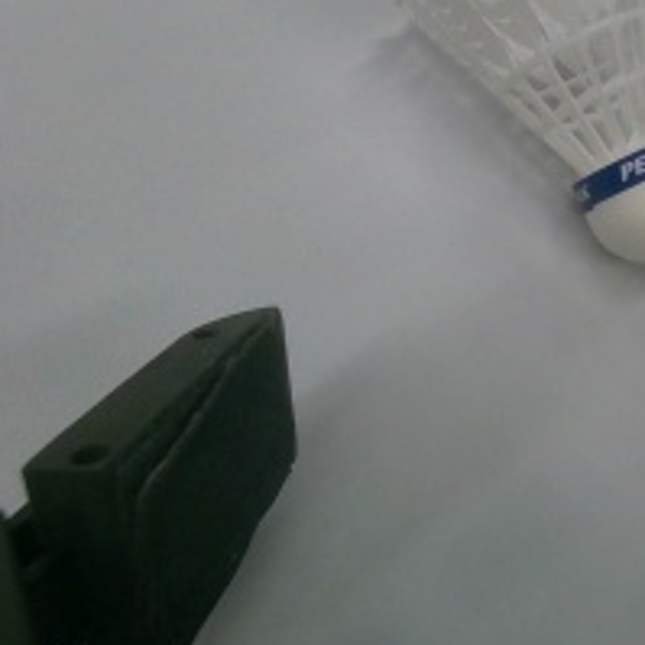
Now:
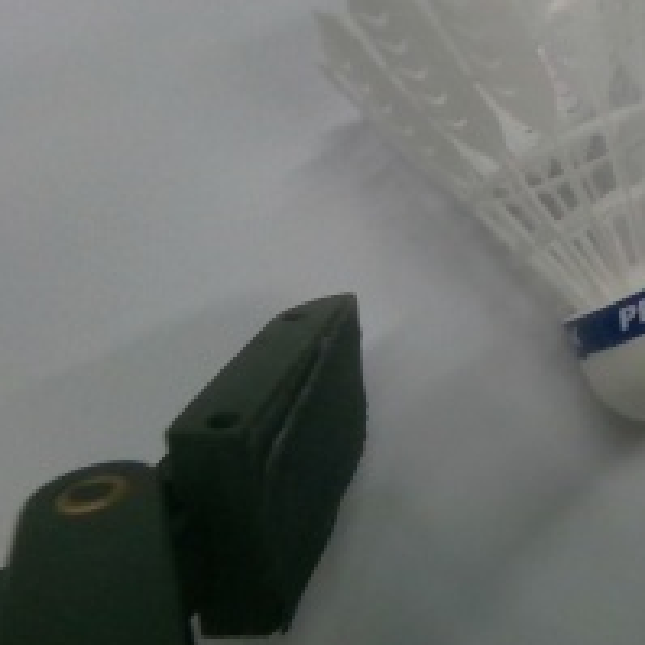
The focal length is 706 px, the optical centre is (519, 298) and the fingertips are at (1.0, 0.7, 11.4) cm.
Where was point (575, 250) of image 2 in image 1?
[587, 123]
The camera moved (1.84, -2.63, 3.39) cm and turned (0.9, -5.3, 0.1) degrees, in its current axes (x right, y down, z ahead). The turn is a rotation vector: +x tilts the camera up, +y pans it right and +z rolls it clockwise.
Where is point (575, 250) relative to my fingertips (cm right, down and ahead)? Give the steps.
In image 1: (587, 123)
Lens distortion: small
Without the rotation = (587, 123) rotated by (-0.9, 5.3, -0.1) degrees = (653, 132)
Disparity in y = 132 − 250 = -118 px
Pixels from centre = 132 − 298 = -166 px
Depth = (focal length × move down − pixels from centre × move ahead) ÷ disparity = (706 × (-2.63) − (-166) × 3.39) ÷ (-118) = (-1856.78 − (-562.74)) ÷ (-118) = -1294.04 ÷ (-118) = 11.0 cm
Right of the camera = (x − centre x) × depth ÷ focal length = (575 − 519) × 11.0 ÷ 706 = 0.9 cm
Down from the camera = (y − centre y) × depth ÷ focal length = (250 − 298) × 11.0 ÷ 706 = -0.7 cm
Offset = (right, down, depth) − fingertips = (0.9, -0.7, 11.0) − (1.0, 0.7, 11.4) = (-0.1, -1.4, -0.4) cm
Between the fingers? maybe
